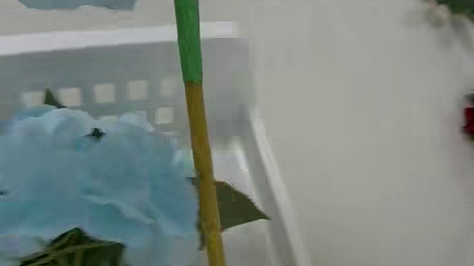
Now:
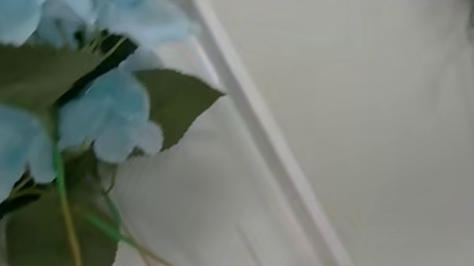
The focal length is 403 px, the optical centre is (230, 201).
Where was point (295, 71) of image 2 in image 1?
[328, 203]
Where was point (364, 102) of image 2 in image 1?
[390, 248]
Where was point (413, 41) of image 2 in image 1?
[440, 198]
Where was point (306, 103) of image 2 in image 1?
[334, 237]
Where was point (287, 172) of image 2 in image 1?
out of view
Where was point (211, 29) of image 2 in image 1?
[260, 150]
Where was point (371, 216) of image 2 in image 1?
out of view
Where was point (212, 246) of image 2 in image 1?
out of view
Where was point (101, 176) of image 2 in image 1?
out of view
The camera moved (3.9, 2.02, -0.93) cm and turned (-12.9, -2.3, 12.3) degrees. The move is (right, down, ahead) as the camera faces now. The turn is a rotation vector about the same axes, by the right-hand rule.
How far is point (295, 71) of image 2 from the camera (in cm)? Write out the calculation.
Same point in image 1: (328, 203)
Lens distortion: small
Without the rotation = (328, 203) rotated by (12.9, 2.3, -12.3) degrees = (337, 87)
Parallax in x = 337 - 295 = 42 px
Pixels from centre = 337 - 230 = 107 px
Depth = (focal length * move right - pixels from centre * move ahead) / parallax = (403 * 3.9 - 107 * (-0.93)) / 42 = (1571.7 - (-99.51)) / 42 = 1671.21 / 42 = 39.8 cm
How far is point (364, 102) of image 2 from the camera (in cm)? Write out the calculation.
Same point in image 1: (390, 248)
Lens distortion: small
Without the rotation = (390, 248) rotated by (12.9, 2.3, -12.3) degrees = (407, 120)
Parallax in x = 407 - 364 = 43 px
Pixels from centre = 407 - 230 = 177 px
Depth = (focal length * move right - pixels from centre * move ahead) / parallax = (403 * 3.9 - 177 * (-0.93)) / 43 = (1571.7 - (-164.61)) / 43 = 1736.31 / 43 = 40.4 cm
